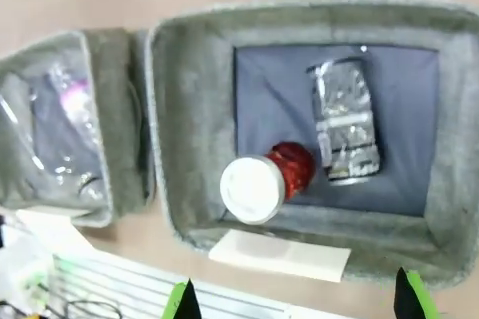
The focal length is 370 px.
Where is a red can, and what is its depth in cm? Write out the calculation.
Pixel: (256, 184)
Endpoints: (247, 156), (285, 200)
Apparent size = √((285 − 247)² + (200 − 156)²) = 58 px
True size ≈ 4.2 cm
Depth = focal length × true size / apparent size = 370 × 4.2 / 58 = 26.8 cm
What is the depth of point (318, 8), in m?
0.24
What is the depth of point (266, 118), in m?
0.38
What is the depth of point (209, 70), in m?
0.35
